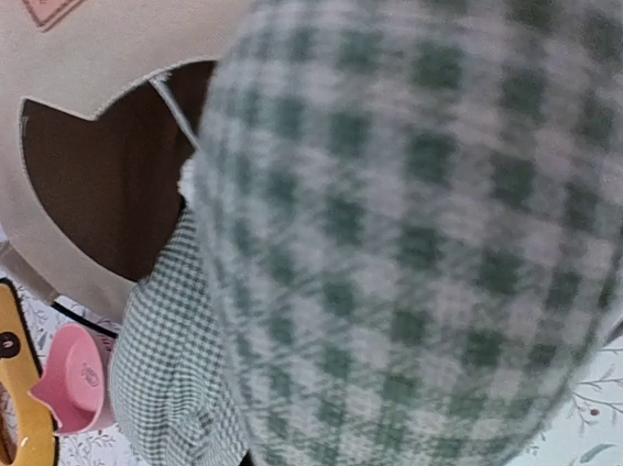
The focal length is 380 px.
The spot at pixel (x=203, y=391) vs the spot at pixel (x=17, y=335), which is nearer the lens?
spot at pixel (x=203, y=391)
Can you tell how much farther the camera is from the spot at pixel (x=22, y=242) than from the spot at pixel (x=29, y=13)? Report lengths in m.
0.096
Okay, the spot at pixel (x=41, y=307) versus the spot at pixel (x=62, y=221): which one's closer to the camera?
spot at pixel (x=62, y=221)
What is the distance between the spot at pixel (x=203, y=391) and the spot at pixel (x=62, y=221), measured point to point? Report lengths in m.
0.137
